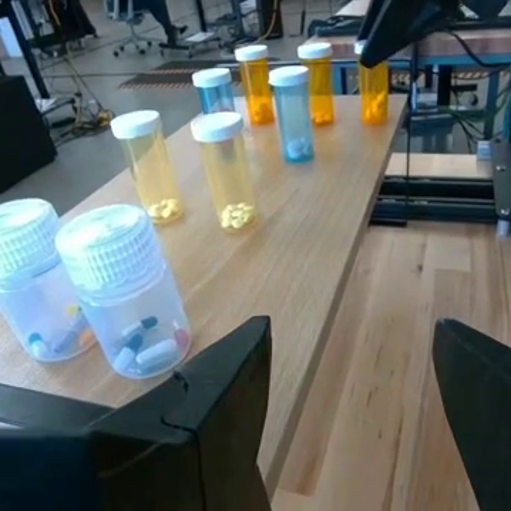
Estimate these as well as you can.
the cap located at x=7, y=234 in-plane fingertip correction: Left by 121 millimeters, up by 9 millimeters.
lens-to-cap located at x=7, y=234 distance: 162 millimeters.
